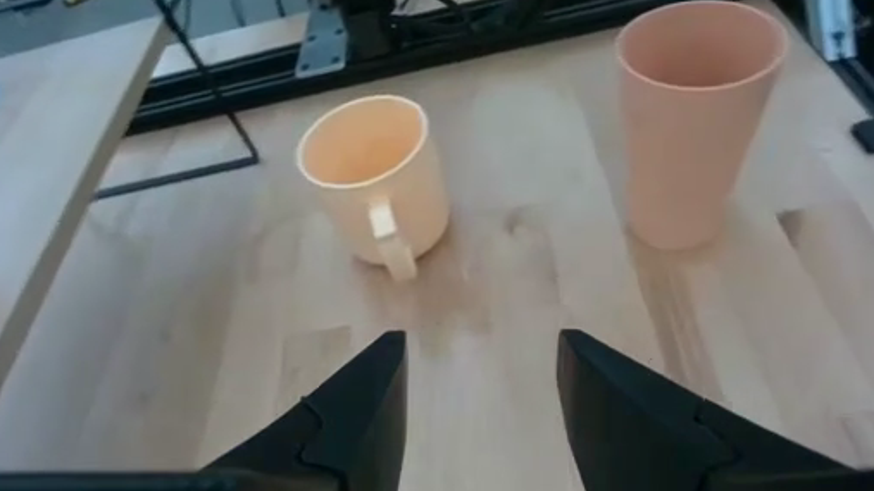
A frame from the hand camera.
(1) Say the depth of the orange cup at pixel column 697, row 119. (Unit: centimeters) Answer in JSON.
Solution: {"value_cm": 26.5}
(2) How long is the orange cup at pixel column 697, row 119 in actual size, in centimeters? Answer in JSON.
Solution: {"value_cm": 14.0}
